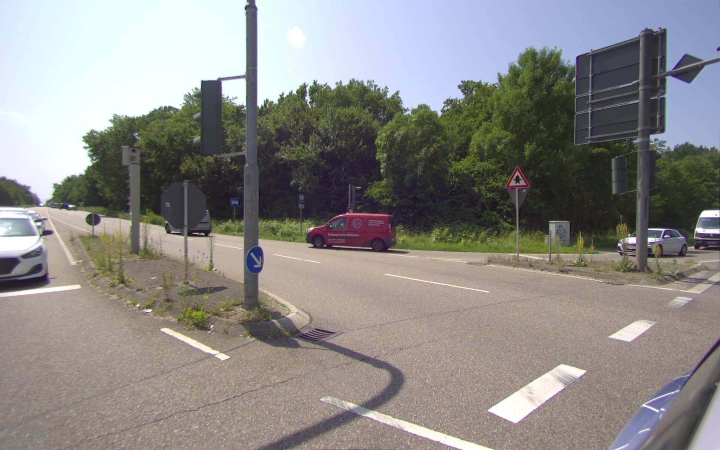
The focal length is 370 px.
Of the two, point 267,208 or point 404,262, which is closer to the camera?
point 404,262

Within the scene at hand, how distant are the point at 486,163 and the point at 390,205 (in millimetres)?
7678

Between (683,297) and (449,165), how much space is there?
22.8 metres

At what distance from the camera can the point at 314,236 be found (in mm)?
18668

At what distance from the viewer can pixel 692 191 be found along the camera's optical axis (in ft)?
214

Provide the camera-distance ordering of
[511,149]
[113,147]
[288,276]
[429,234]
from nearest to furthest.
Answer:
[288,276], [429,234], [511,149], [113,147]

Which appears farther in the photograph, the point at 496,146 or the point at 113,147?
the point at 113,147

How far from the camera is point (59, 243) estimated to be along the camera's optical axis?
1637cm

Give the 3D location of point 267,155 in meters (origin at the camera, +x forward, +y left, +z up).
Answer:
(33.01, 7.79, 5.52)

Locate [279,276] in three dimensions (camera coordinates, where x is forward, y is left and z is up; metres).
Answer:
(9.15, 1.85, -1.33)

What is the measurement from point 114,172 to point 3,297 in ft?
252

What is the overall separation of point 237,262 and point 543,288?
8511 millimetres

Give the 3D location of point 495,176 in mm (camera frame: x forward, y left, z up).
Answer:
(27105, -10250, 3094)

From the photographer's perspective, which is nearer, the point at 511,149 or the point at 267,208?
the point at 511,149

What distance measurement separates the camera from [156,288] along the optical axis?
21.1 feet

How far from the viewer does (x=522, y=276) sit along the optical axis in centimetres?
1004

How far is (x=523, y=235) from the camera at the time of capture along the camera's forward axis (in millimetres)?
25075

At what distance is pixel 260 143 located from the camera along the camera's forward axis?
32167 mm

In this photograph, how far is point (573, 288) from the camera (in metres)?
8.29

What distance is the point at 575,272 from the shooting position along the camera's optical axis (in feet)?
35.1

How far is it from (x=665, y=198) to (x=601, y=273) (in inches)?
2080

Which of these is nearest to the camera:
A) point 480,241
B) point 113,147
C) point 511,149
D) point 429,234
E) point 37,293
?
point 37,293

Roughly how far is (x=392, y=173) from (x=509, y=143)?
9.25 meters
